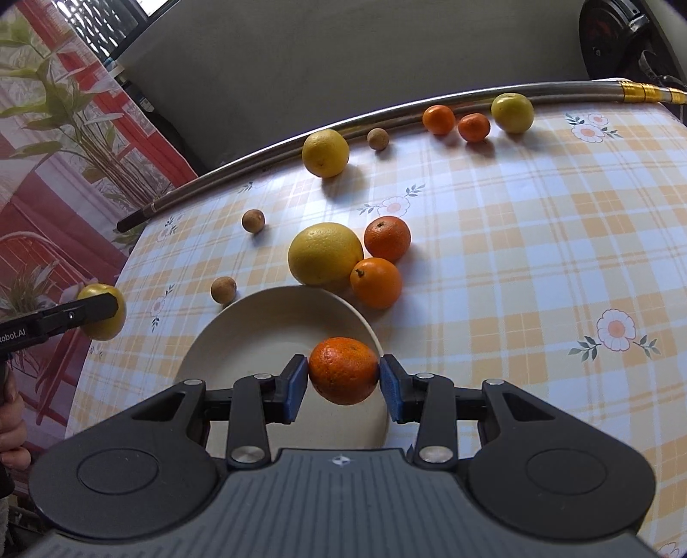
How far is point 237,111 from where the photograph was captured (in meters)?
1.365

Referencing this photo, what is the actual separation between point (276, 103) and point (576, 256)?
4.873 ft

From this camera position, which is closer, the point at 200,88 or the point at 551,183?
the point at 551,183

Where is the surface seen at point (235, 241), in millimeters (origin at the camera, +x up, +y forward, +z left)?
(52, 378, 130)

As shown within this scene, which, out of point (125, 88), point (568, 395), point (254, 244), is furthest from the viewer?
point (125, 88)

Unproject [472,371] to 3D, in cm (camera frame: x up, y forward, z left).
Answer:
(-5.6, 18.7, -8.3)

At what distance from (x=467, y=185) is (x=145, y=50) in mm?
1680

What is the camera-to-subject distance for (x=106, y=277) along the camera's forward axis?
2.481 ft

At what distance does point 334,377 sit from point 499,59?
1440 mm

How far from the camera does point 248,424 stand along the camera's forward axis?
69 mm

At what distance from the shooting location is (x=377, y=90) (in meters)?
1.224

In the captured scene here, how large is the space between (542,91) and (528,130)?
7.7cm

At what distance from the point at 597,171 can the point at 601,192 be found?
30 millimetres

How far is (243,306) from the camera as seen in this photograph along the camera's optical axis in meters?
0.269

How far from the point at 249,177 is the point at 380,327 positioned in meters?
0.348

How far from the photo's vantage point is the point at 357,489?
0.156ft

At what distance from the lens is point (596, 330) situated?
15.9 centimetres

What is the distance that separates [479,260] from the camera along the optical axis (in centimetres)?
22.7

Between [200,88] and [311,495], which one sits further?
[200,88]

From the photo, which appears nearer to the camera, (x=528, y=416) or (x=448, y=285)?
(x=528, y=416)

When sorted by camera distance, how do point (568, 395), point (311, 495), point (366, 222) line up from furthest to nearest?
point (366, 222) → point (568, 395) → point (311, 495)

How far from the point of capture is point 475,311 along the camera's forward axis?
0.682 ft

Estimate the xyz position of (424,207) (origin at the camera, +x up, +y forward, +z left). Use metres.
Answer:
(0.069, 0.279, -0.076)
